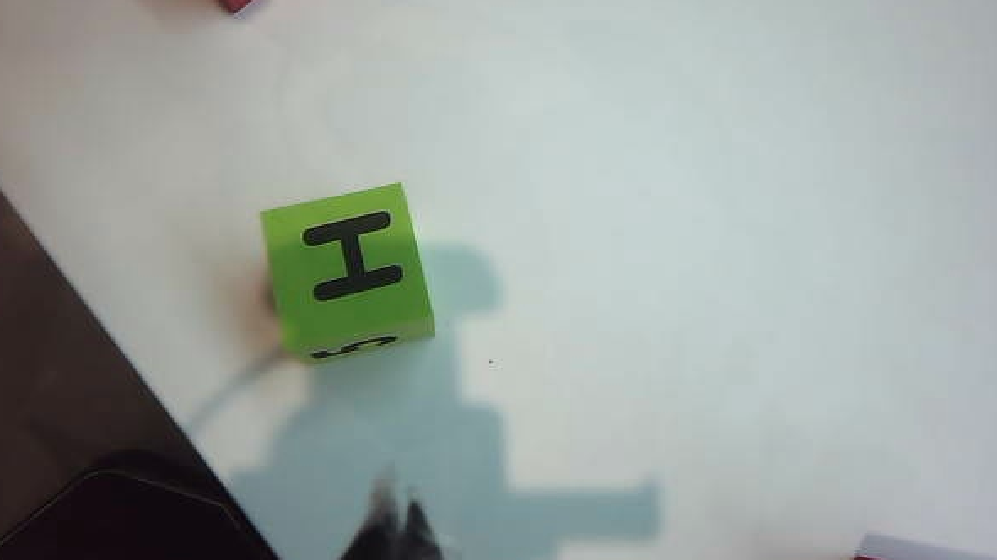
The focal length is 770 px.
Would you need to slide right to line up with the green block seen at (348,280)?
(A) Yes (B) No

(B)

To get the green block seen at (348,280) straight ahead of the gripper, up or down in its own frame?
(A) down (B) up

(A)

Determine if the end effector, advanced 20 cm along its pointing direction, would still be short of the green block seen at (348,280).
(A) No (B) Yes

(A)

